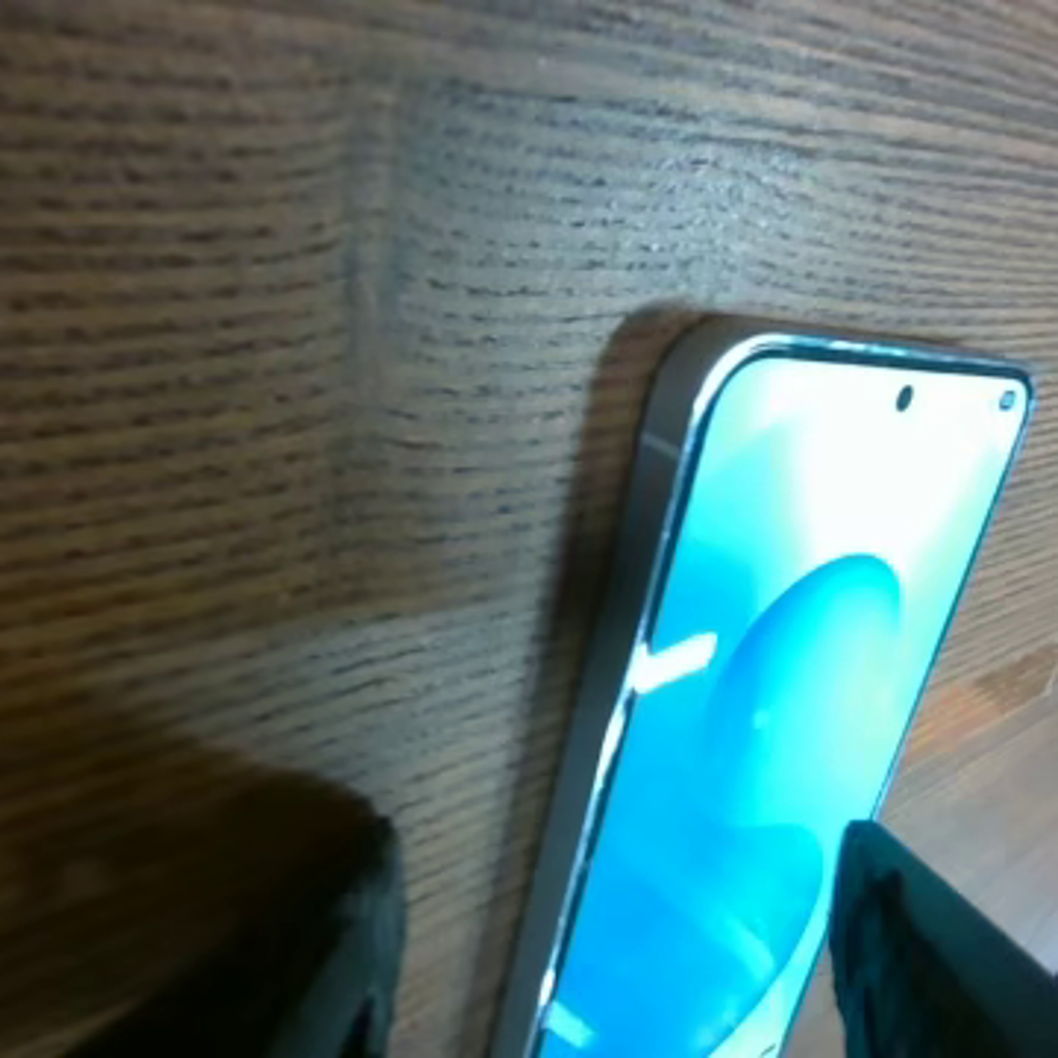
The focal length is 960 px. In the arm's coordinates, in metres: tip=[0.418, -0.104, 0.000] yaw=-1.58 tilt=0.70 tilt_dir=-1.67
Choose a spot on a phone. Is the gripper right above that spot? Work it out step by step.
Phone: at (827, 445)
Going straight down, the gripper lands at: (539, 789)
Gap right in the picture: about 0.037 m
Gap up in the picture: about 0.032 m
Picture right, in the arm's axes = (cos(yaw), sin(yaw)) = (cos(-1.58), sin(-1.58)) = (-0.009, -1.000)
Picture up, in the arm's axes = (-sin(yaw), cos(yaw)) = (1.000, -0.009)
Move = gap right * picture right + gap up * picture up = 0.037 * (-0.009, -1.000) + 0.032 * (1.000, -0.009) = (0.032, -0.037) m
New position = tip + move = (0.418, -0.104) + (0.032, -0.037) = (0.450, -0.141) m
Distance to move = sqrt(0.032^2 + (-0.037)^2) = 0.049 m
Lined up (within 0.02 m)? 0.049 >= 0.02, so no
